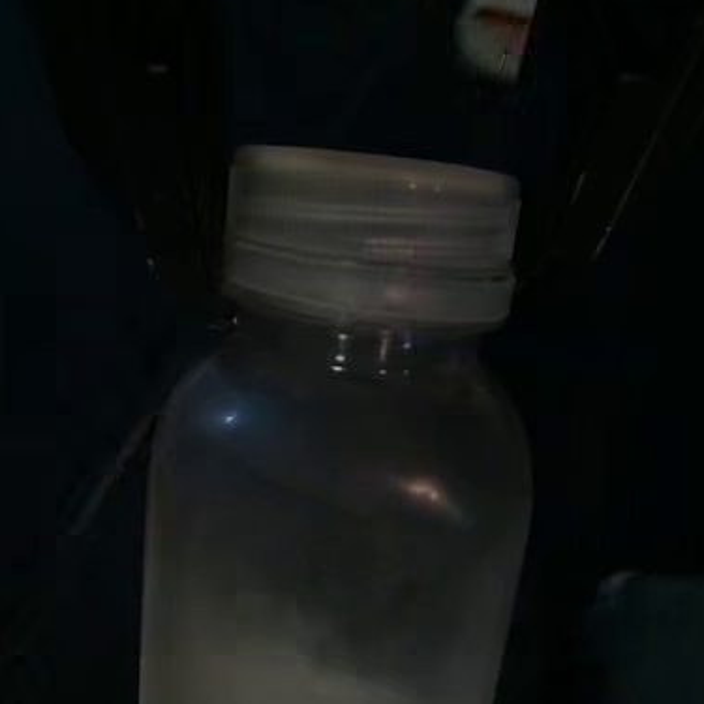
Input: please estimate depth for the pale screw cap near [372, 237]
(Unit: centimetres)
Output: About 8.2 centimetres.
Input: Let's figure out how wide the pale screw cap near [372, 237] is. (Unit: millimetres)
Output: About 19 millimetres.
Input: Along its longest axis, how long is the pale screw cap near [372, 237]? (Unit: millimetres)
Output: About 33 millimetres.
